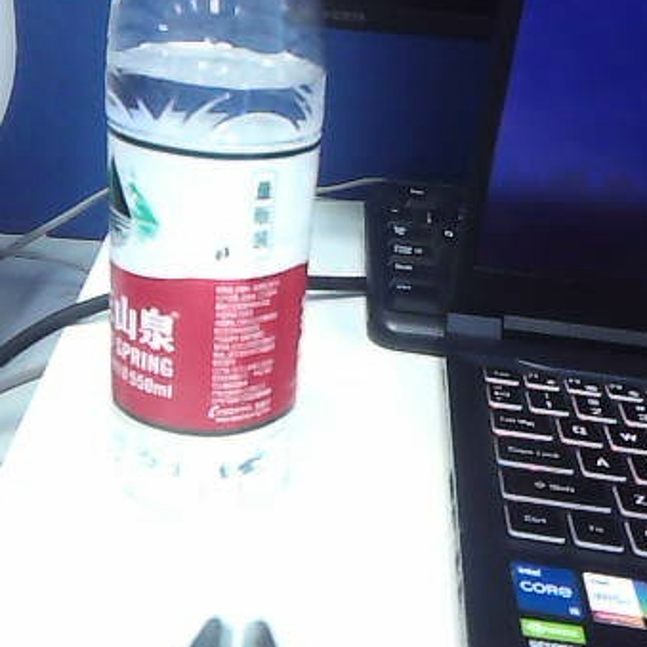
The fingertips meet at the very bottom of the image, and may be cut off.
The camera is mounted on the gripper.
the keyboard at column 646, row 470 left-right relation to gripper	Right.
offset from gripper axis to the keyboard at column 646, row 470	123mm to the right; 130mm down.
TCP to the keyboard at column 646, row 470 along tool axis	175mm.
